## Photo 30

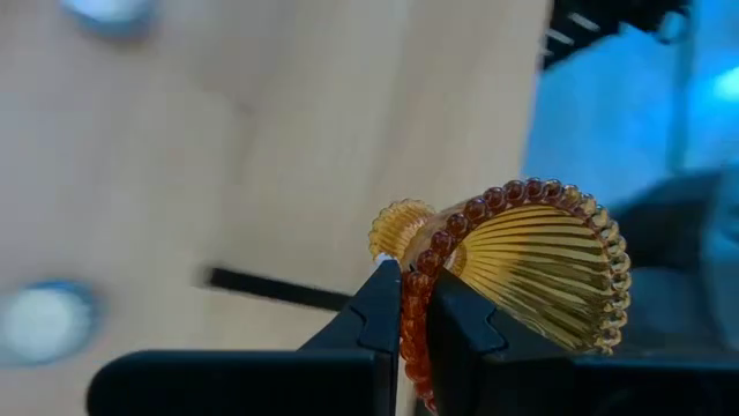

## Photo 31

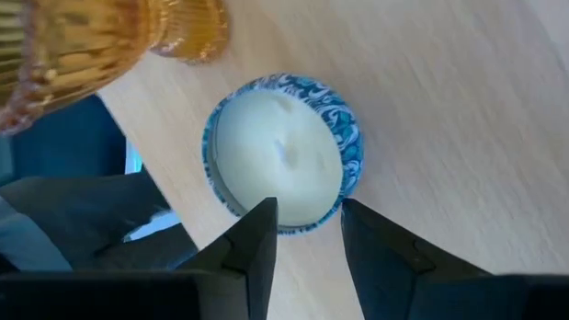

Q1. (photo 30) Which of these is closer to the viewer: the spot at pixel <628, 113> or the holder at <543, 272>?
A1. the holder at <543, 272>

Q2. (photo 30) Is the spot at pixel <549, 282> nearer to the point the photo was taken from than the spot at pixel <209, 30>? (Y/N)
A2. Y

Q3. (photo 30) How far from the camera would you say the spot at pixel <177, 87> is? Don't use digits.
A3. three hundred forty-nine millimetres

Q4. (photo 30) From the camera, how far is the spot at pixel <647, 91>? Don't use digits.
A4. one thousand six hundred eighty-six millimetres

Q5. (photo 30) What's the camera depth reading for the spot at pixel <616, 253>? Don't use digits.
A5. one hundred nine millimetres

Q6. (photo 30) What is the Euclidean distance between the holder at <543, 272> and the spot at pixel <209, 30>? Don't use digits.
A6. three hundred seventy-seven millimetres

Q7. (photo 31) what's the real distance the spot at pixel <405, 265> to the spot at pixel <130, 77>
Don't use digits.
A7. one hundred seventy-one millimetres

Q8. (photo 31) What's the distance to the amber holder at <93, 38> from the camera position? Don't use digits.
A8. seventy-nine millimetres

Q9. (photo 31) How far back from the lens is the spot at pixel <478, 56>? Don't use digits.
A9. one hundred four millimetres

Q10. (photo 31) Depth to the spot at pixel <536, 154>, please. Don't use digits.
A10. one hundred six millimetres

